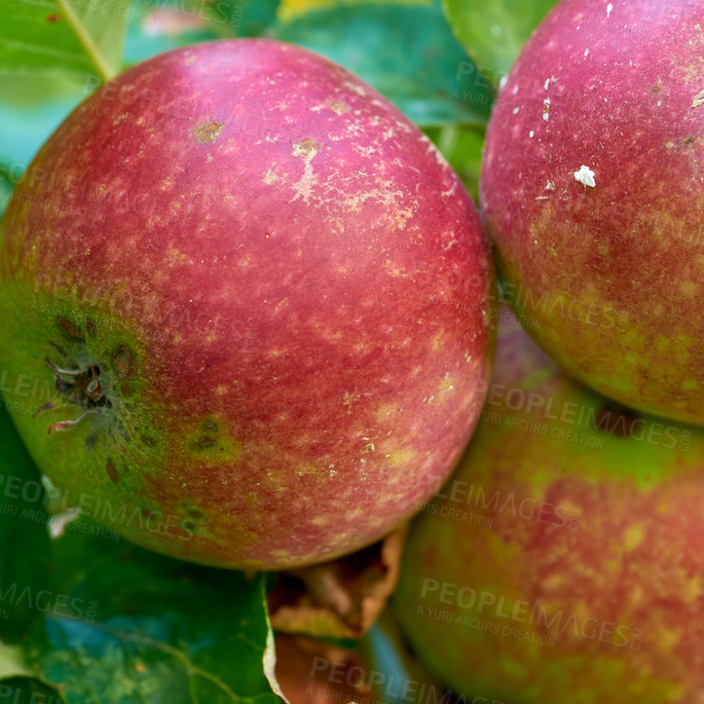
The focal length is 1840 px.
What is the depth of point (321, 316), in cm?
23.0
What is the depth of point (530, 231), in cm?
24.1
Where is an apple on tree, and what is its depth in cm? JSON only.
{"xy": [244, 310], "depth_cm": 22.8}
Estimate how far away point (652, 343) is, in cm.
23.8
